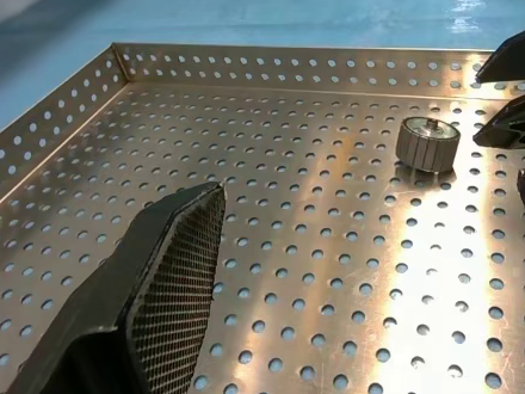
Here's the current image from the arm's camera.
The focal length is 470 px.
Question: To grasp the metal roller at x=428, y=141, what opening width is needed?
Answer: About 1.3in.

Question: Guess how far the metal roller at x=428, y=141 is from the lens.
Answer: Looks like 9.9in.

